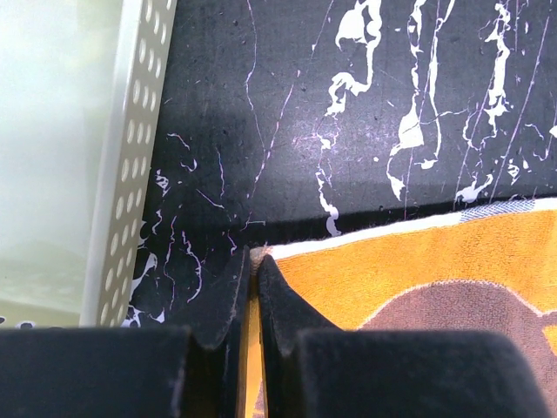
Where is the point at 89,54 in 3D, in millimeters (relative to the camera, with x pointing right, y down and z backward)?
(-95, -77, -183)

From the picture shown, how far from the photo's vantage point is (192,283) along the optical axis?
207 mm

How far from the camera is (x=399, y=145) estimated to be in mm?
203

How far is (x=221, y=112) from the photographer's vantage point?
0.19 metres

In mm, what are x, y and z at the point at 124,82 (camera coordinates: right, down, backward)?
(-47, -38, -111)

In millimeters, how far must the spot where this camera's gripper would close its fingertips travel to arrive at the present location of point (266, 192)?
61

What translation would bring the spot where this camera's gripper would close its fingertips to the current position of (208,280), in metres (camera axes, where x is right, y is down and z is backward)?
(-0.029, 0.020, -0.059)

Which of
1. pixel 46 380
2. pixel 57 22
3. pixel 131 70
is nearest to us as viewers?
pixel 46 380

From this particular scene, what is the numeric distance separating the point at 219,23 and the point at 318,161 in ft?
0.28

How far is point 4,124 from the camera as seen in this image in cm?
18.4

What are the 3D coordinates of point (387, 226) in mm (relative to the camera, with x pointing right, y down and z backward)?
(59, 10, -209)

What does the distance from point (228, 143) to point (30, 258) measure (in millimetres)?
124

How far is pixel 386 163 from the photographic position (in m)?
0.20

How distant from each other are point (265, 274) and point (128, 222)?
3.03 inches

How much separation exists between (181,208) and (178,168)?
21 mm

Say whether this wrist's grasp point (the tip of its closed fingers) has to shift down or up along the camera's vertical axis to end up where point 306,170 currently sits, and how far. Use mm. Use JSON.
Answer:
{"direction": "up", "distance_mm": 41}

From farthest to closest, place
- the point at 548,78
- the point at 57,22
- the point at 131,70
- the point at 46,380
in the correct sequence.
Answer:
1. the point at 548,78
2. the point at 57,22
3. the point at 131,70
4. the point at 46,380

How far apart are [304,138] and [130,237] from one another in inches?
3.94

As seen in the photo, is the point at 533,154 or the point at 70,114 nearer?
the point at 70,114

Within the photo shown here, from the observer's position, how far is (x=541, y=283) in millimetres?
218

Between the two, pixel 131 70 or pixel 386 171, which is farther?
pixel 386 171

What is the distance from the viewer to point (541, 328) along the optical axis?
223 mm

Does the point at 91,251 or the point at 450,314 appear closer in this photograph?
the point at 91,251

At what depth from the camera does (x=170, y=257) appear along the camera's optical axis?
204mm

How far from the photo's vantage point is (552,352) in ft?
0.74

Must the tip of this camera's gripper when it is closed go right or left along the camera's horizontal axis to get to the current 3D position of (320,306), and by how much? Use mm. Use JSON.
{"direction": "right", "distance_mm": 33}

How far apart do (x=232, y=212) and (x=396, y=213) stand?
0.09m
